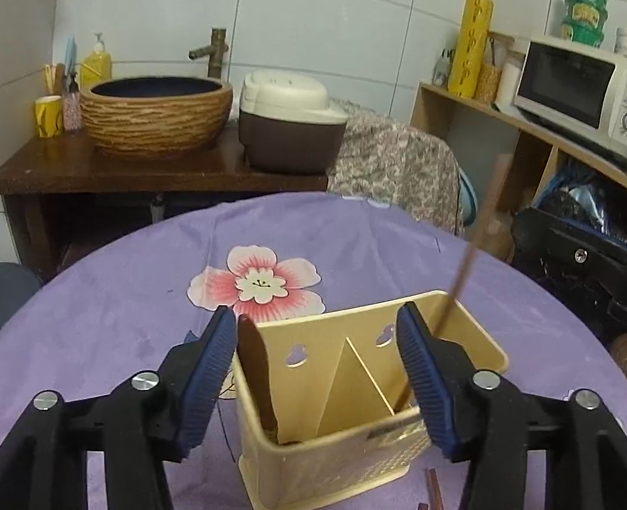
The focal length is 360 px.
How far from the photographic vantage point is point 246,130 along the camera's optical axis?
693 mm

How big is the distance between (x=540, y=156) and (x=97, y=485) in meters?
1.24

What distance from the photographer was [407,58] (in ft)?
3.68

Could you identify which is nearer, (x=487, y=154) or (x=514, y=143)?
(x=514, y=143)

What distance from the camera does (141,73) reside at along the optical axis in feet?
2.96

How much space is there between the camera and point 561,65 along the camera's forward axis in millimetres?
707

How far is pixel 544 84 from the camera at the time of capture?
2.560 ft

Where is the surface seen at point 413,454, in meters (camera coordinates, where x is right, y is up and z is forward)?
(0.070, -0.145, 0.225)

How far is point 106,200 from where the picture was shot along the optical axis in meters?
1.01

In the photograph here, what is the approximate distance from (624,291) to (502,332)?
0.37 m

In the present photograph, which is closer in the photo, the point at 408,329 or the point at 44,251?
the point at 408,329

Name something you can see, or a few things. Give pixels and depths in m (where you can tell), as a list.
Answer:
- microwave (587, 95): 0.650 m
- rice cooker (287, 124): 0.655 m
- round table (128, 313): 0.351 m
- brown wooden spoon (260, 371): 0.174 m
- long brown chopstick (469, 260)
- woven basin (157, 112): 0.620 m

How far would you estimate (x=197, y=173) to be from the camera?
0.68 m

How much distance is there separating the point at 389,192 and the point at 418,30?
73.0 centimetres

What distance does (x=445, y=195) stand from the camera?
0.91 metres

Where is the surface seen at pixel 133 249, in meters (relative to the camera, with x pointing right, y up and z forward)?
(-0.237, 0.003, 0.436)

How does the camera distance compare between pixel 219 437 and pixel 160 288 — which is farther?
pixel 160 288

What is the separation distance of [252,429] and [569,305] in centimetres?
80.5
